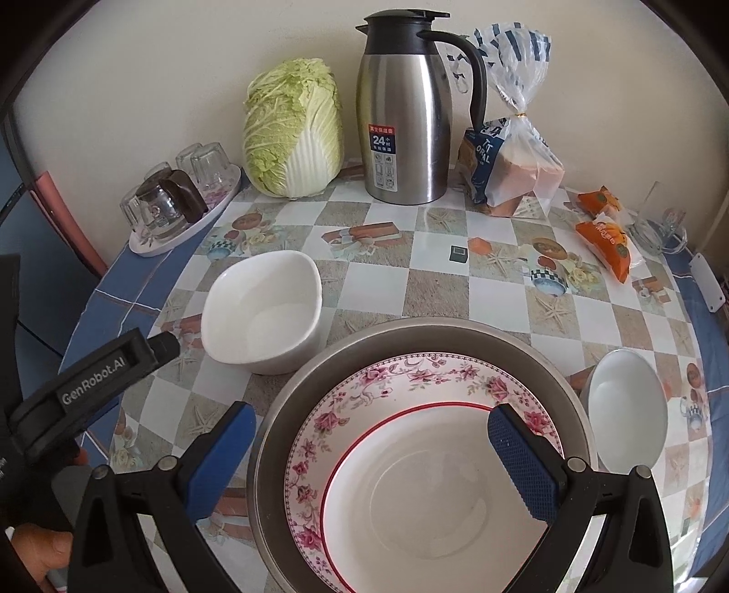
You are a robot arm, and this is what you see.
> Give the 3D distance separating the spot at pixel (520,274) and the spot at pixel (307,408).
around 265 mm
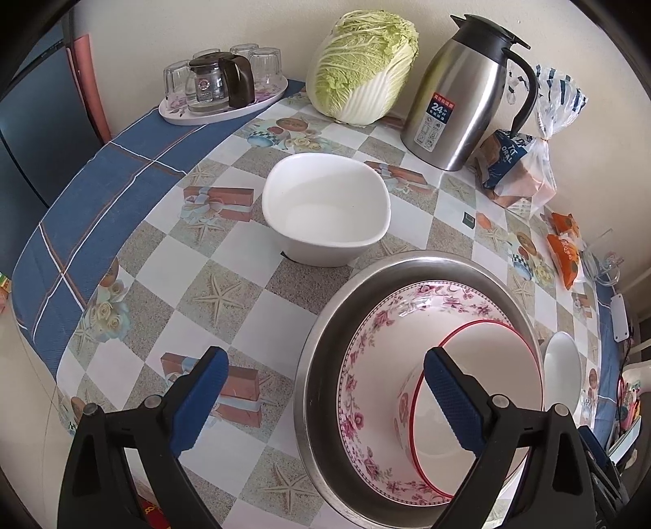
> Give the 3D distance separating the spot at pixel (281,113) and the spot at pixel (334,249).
around 323 mm
